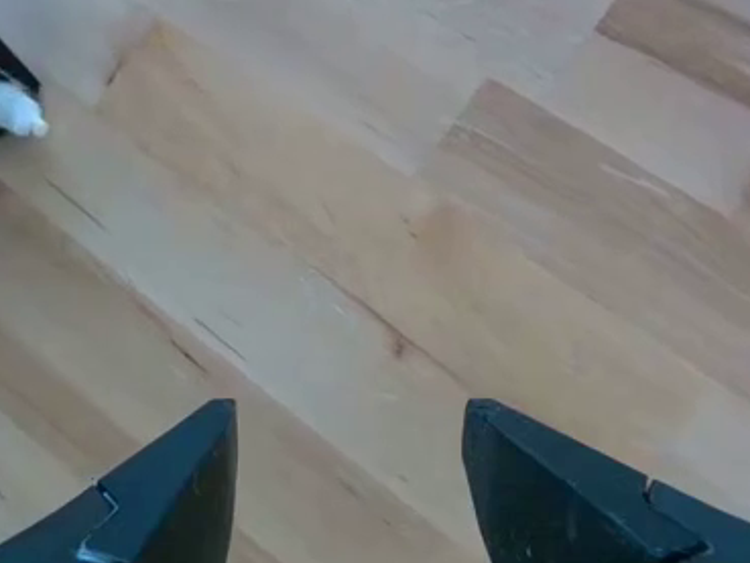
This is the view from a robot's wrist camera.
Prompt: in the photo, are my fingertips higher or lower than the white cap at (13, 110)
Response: In the photo, the fingertips appear lower than the white cap at (13, 110).

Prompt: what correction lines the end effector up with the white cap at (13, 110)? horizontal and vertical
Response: In its own frame, the gripper should go toward the white cap at (13, 110) by 123 mm left and 43 mm up.

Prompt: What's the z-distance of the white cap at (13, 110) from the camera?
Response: From where the picture was taken, the white cap at (13, 110) is about 256 mm away.

